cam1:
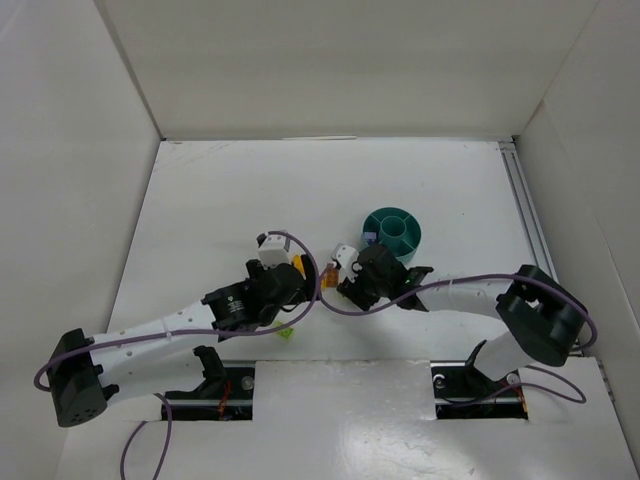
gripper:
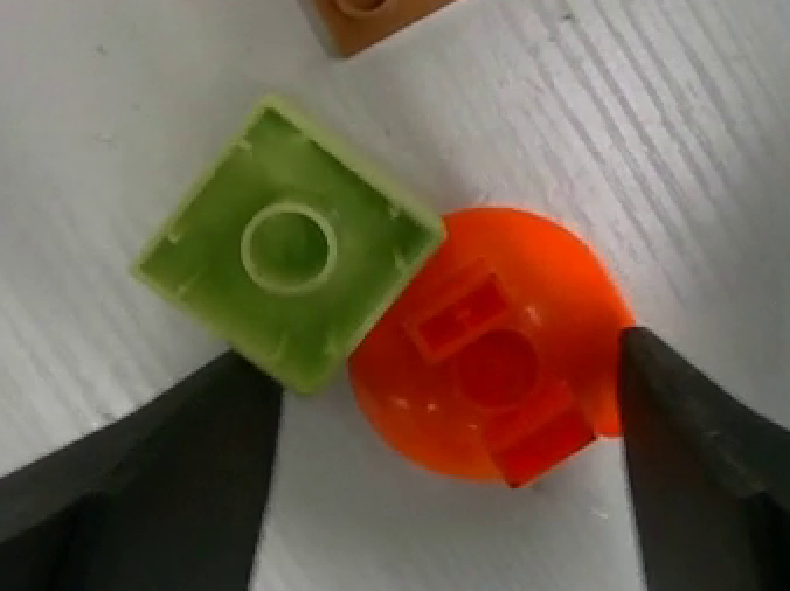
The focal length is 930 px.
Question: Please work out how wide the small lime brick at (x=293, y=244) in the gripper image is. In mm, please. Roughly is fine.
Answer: 31 mm

